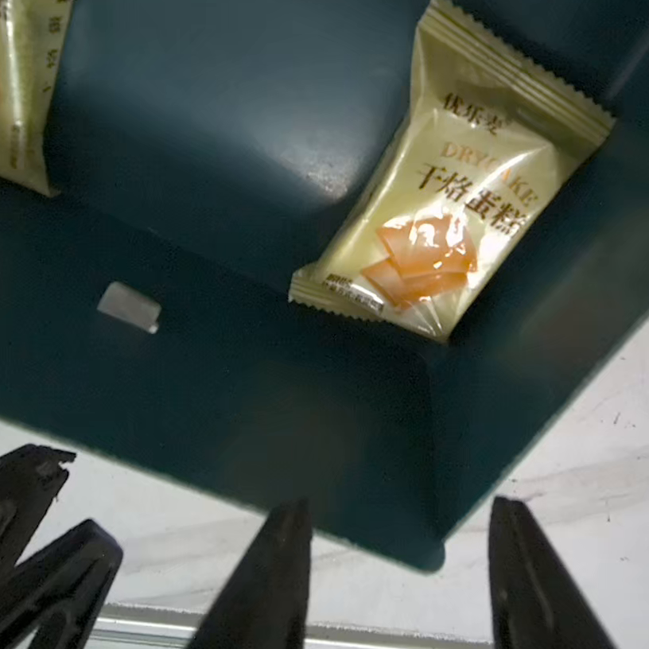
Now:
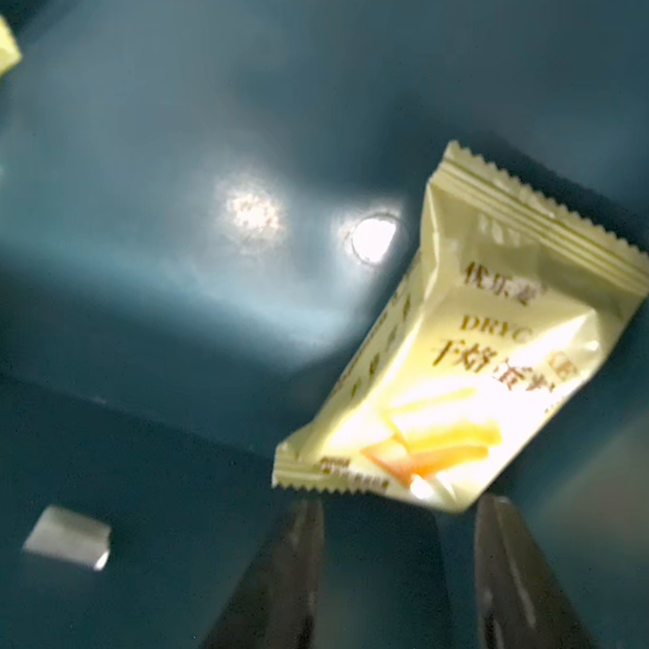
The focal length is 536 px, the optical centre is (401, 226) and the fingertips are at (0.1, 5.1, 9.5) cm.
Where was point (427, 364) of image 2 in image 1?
[414, 187]
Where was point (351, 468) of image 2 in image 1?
[352, 286]
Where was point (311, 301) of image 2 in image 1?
[326, 150]
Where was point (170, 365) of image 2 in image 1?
[211, 202]
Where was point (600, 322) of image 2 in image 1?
[557, 157]
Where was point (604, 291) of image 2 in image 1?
[563, 134]
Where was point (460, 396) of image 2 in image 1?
[442, 221]
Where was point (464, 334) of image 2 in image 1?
[445, 161]
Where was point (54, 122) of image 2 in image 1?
out of view
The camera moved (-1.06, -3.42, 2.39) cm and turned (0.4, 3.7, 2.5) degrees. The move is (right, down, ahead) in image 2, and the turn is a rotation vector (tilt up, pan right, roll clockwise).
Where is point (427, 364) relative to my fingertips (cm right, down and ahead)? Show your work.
Same point in image 1: (414, 187)
Lens distortion: small
Corrected for the turn = (414, 187) rotated by (-0.4, -3.7, -2.5) degrees = (378, 191)
Shift in y = 191 - 364 = -173 px
Pixels from centre = 191 - 226 = -35 px
Depth = (focal length × move down - pixels from centre × move ahead) / shift = (536 × (-3.42) - (-35) × 2.39) / (-173) = (-1833.12 - (-83.65)) / (-173) = -1749.47 / (-173) = 10.1 cm
Right of the camera ≈ 0.5 cm
Down from the camera ≈ 2.4 cm
Offset = (right, down, depth) - fingertips = (0.5, 2.4, 10.1) - (0.1, 5.1, 9.5) = (0.4, -2.7, 0.6) cm
Would the fingertips close on that exact spot? no
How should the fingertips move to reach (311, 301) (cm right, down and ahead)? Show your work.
Same point in image 1: (326, 150)
Lens distortion: small
Corrected for the turn = (326, 150) rotated by (-0.4, -3.7, -2.5) degrees = (287, 157)
Shift in y = 157 - 301 = -144 px
Pixels from centre = 157 - 226 = -69 px
Depth = (focal length × move down - pixels from centre × move ahead) / shift = (536 × (-3.42) - (-69) × 2.39) / (-144) = (-1833.12 - (-164.91)) / (-144) = -1668.21 / (-144) = 11.6 cm
Right of the camera = (x - centre x) × depth / focal length = (311 - 401) × 11.6 / 536 = -1.9 cm
Down from the camera = (y - centre y) × depth / focal length = (301 - 226) × 11.6 / 536 = 1.6 cm
Offset = (right, down, depth) - fingertips = (-1.9, 1.6, 11.6) - (0.1, 5.1, 9.5) = (-2.0, -3.5, 2.1) cm
Would the fingertips close on that exact spot? no
